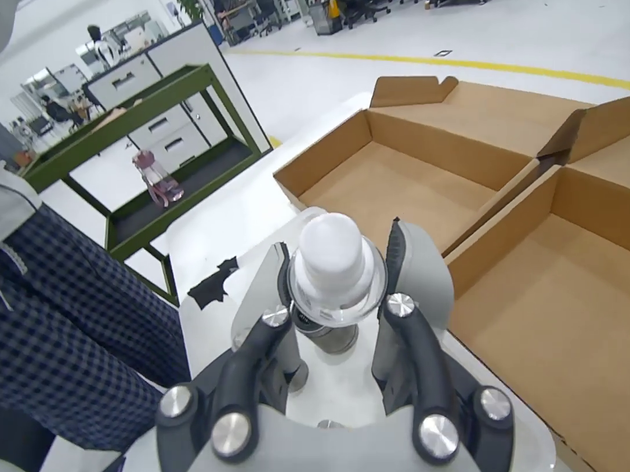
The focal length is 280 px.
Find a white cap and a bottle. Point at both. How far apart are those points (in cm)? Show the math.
White cap: at (335, 265), depth ≈ 8.5 cm
Bottle: at (165, 191), depth ≈ 111.5 cm
Gap across the image ≈ 77.0 cm
Depth gap = 111.5 - 8.5 = 103.0 cm
Straight-line distance = √(gap across the image² + depth gap²) = √(77.0² + 103.0²) = 128.6 cm
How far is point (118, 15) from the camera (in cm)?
455.1
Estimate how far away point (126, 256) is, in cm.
93.7
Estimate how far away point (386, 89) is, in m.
0.505
